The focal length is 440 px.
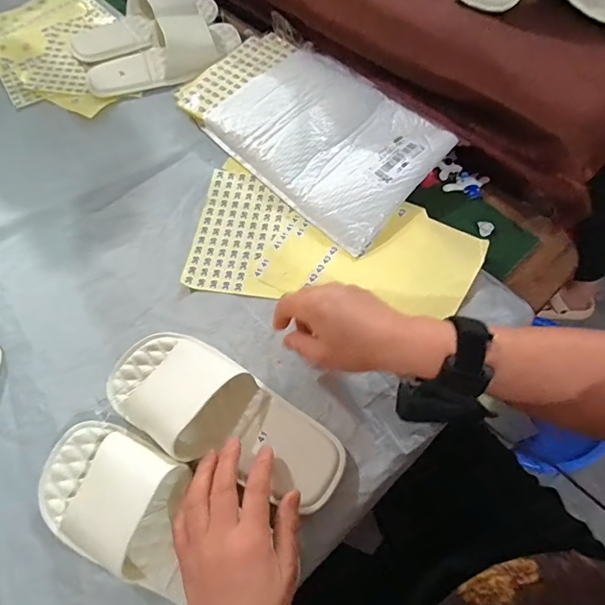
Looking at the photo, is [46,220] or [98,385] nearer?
[98,385]

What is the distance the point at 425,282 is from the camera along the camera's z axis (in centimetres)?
48.1

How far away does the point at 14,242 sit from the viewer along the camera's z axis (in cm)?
52.2

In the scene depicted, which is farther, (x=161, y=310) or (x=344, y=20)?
(x=344, y=20)

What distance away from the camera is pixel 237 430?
0.402 m

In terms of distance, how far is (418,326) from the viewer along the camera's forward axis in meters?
0.351

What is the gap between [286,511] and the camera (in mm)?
348

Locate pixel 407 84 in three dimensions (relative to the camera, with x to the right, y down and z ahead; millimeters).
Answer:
(127, -265, 533)

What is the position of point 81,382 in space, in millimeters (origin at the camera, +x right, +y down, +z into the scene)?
(-225, 81, 445)

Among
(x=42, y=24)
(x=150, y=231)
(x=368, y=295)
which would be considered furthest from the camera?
(x=42, y=24)

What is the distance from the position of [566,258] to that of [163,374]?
45.3 centimetres

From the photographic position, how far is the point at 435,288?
476 millimetres

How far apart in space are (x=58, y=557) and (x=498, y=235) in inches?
21.27

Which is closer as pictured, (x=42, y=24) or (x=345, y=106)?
(x=345, y=106)

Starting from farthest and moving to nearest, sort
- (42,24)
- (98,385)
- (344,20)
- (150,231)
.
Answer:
(42,24) > (344,20) > (150,231) > (98,385)

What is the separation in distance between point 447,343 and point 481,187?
291 millimetres

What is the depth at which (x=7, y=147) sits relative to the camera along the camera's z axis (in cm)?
58.6

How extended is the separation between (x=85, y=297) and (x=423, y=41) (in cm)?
51.3

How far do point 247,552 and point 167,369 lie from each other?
0.180 meters

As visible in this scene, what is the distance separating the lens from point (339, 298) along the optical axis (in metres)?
0.373

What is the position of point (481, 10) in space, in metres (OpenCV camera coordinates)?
(0.210, -0.344, 0.515)

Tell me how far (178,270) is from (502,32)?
45.9cm

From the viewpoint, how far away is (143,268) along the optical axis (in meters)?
0.500
